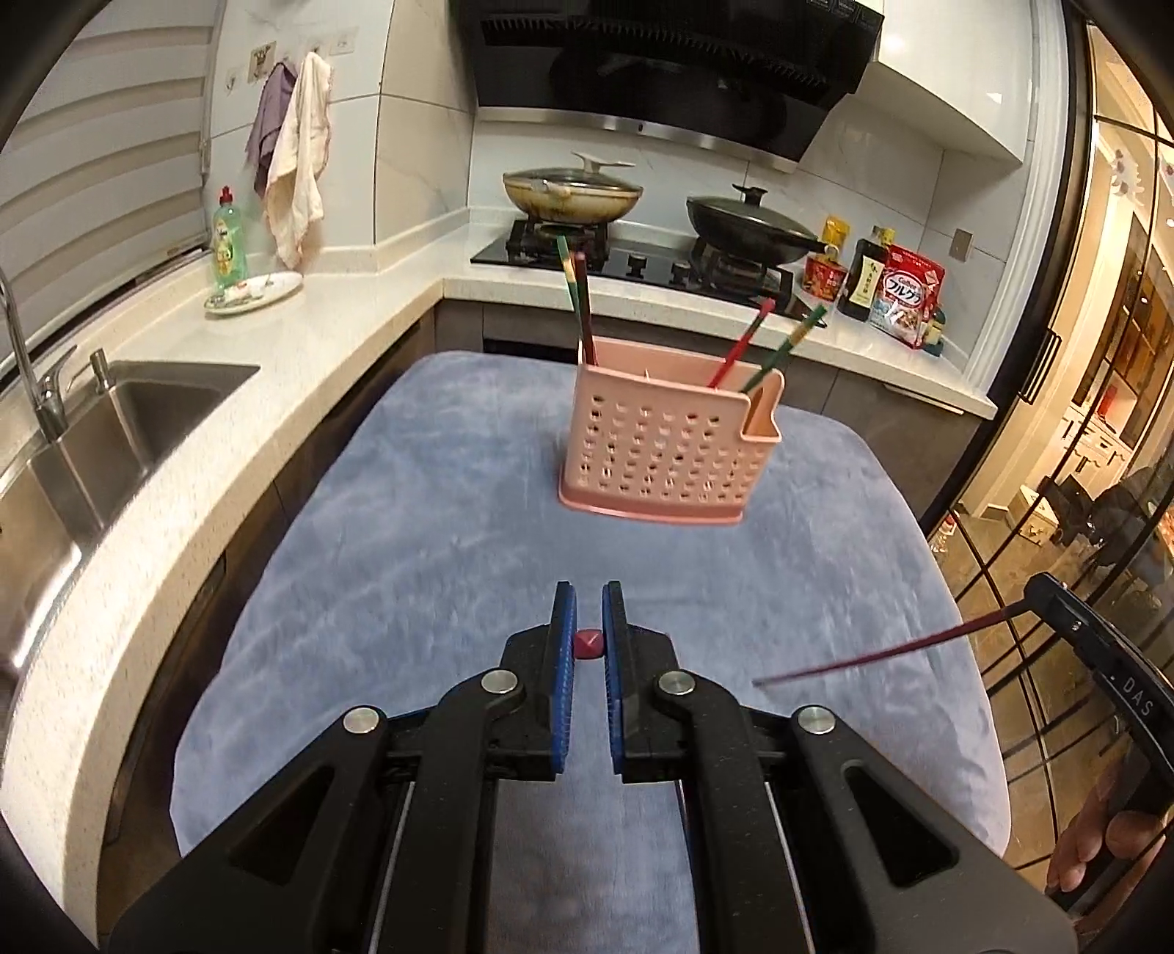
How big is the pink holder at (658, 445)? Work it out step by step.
Actual span ≈ 15.9 cm
Edges: (660, 521), (687, 352)
Span in pixels = √((687 - 660)² + (521 - 352)²) = 171 px
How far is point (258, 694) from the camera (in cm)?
22.7
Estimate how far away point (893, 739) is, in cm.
26.6
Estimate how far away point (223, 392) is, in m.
0.390
